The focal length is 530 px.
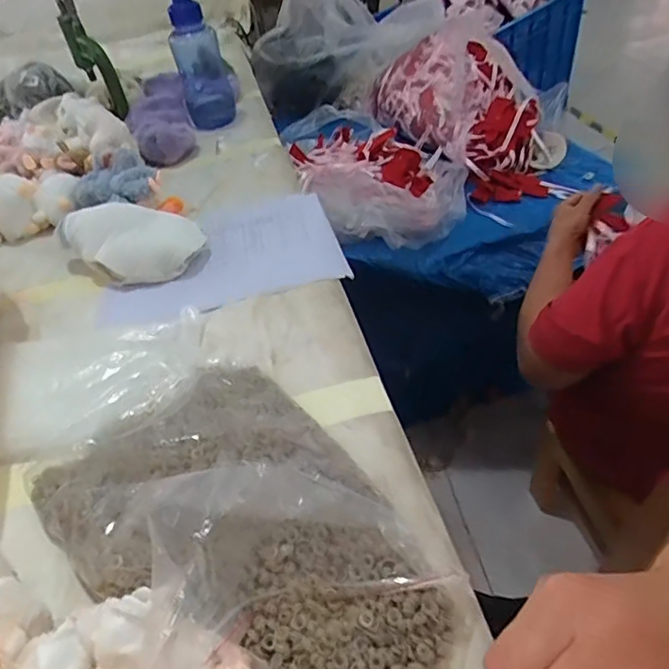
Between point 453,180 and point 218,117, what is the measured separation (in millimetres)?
468

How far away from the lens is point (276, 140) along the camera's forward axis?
3.032 ft

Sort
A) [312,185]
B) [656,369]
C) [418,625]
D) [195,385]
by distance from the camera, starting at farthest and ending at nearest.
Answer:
[312,185]
[656,369]
[195,385]
[418,625]

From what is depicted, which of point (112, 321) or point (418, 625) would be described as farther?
point (112, 321)

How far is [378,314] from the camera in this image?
1019 millimetres

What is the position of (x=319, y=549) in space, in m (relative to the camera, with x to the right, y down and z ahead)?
(-0.011, 0.146, 0.363)

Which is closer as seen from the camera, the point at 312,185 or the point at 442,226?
the point at 442,226

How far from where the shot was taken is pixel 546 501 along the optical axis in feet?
3.438

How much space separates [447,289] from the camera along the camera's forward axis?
909 millimetres

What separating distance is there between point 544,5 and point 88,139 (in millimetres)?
1850

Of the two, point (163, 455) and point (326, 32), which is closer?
point (163, 455)

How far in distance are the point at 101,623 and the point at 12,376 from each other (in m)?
0.325

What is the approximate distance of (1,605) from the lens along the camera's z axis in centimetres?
30.0

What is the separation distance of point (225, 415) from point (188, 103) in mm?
762

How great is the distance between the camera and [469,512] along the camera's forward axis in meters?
1.145

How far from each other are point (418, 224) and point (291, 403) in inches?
20.91

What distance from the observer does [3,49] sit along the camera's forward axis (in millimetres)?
1477

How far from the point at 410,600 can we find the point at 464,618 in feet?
0.112

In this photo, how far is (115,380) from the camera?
530 mm

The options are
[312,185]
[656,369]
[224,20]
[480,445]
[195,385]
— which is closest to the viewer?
[195,385]

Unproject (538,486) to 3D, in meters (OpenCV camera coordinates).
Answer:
(0.400, 0.298, 1.050)

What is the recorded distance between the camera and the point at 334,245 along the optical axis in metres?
0.672

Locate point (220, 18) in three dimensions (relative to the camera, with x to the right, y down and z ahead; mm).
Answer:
(-325, -897, 1472)
